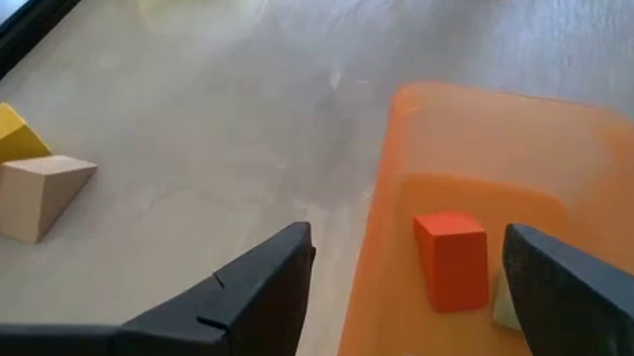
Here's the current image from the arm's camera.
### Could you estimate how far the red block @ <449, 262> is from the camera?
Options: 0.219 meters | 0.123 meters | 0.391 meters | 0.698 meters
0.219 meters

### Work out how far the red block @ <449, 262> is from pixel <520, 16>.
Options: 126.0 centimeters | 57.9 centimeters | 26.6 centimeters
26.6 centimeters

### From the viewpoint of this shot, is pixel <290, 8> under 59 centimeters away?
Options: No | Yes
Yes

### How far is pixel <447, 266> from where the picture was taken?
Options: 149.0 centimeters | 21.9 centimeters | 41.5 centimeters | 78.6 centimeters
21.9 centimeters

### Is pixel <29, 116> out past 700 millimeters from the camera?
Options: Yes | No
No

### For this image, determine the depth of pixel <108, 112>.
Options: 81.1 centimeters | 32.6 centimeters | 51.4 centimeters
32.6 centimeters

